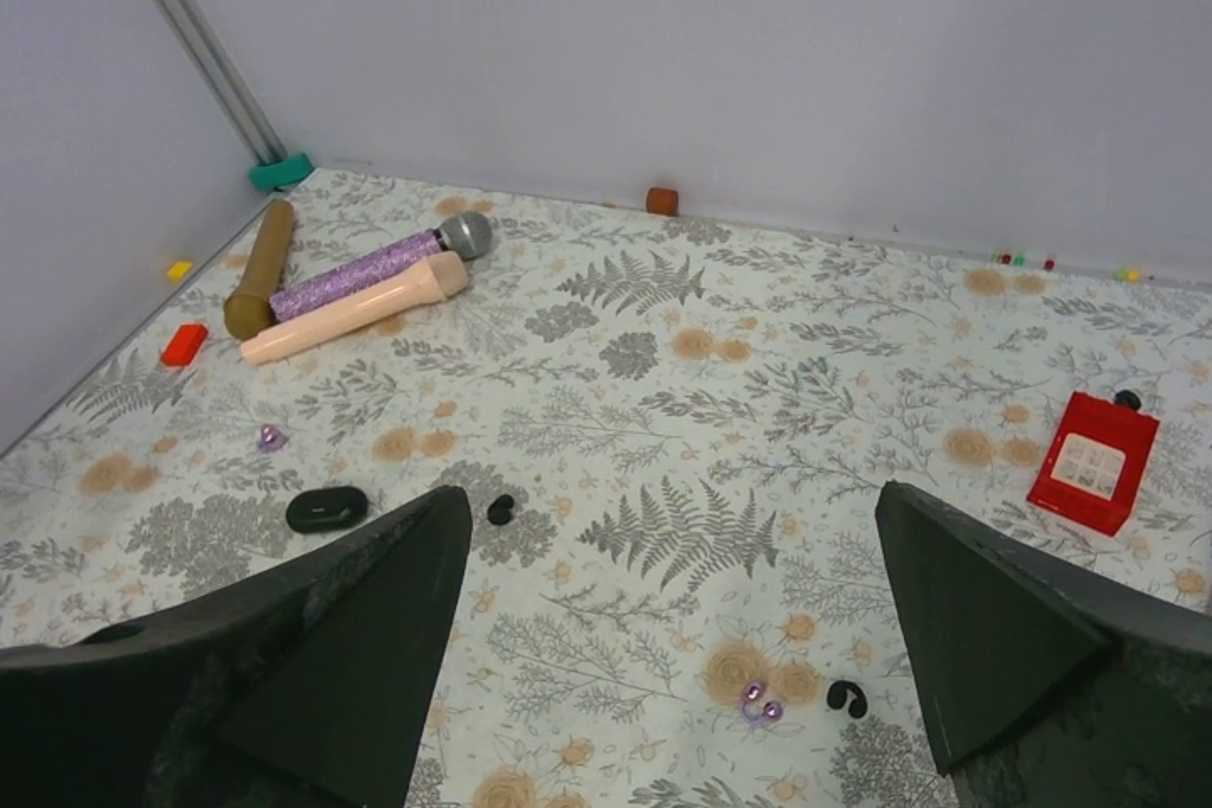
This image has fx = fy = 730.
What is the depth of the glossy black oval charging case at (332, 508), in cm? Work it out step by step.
Physical size: about 6.8 cm
Edges: (286, 515), (367, 503)
Apparent size = sqrt((367 - 286)^2 + (515 - 503)^2) = 82 px
Distance from the camera = focal length * physical size / apparent size = 730 * 6.8 / 82 = 60.5 cm
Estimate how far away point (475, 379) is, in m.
0.696
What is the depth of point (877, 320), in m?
0.689
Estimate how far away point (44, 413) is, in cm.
73.9
